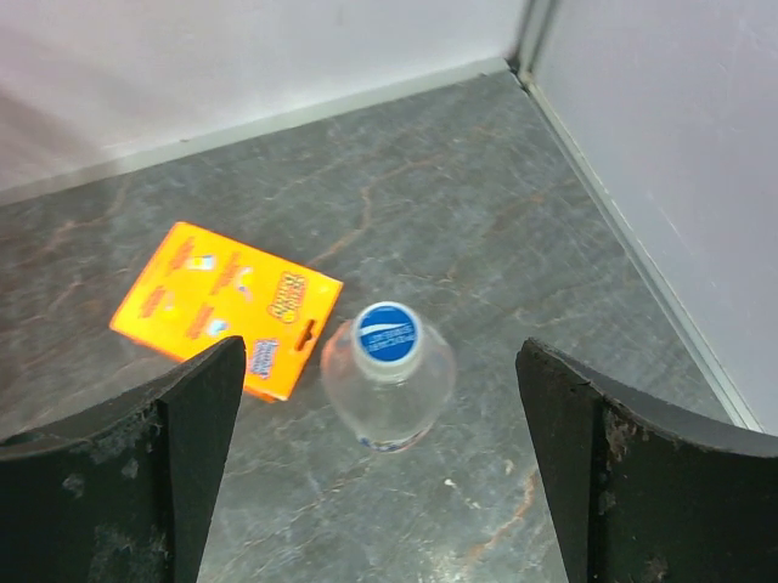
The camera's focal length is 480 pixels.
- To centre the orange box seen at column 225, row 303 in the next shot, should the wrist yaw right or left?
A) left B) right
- A) left
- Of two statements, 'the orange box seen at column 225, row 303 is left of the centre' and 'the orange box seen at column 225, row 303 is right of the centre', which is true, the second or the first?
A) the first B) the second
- A) the first
